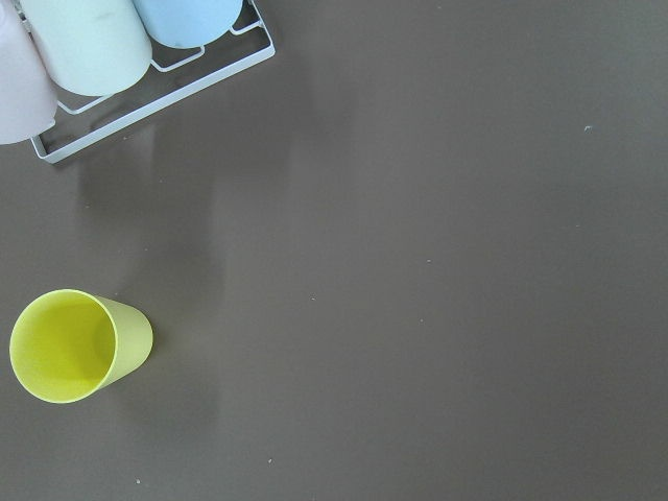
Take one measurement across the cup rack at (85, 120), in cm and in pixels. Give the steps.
Physical size ~ 23.3 cm
Edges: (32, 138), (264, 23)
Size in the image = sqrt((264 - 32)**2 + (138 - 23)**2) = 259 px
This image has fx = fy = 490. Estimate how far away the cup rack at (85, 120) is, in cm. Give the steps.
Distance from the camera = focal length * physical size / size in the image = 490 * 23.3 / 259 = 44.1 cm
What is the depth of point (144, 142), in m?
0.434
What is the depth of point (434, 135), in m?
0.420
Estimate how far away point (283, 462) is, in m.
0.393
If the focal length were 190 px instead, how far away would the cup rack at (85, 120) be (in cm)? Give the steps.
Distance from the camera = focal length * physical size / size in the image = 190 * 23.3 / 259 = 17.1 cm
